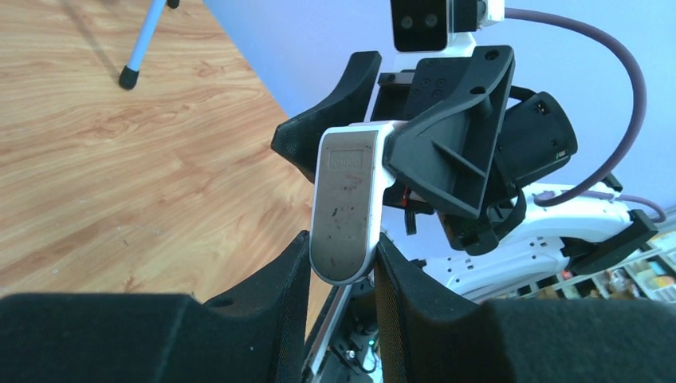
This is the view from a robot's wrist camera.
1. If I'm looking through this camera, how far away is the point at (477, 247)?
That's 32.1 centimeters.
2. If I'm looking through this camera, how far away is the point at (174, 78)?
That's 53.2 centimeters.
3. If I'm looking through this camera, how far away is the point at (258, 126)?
That's 65.5 centimeters.
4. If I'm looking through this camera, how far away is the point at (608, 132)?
That's 64.5 centimeters.
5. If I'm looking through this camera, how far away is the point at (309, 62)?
That's 75.3 centimeters.
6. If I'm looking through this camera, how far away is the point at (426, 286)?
That's 8.7 centimeters.
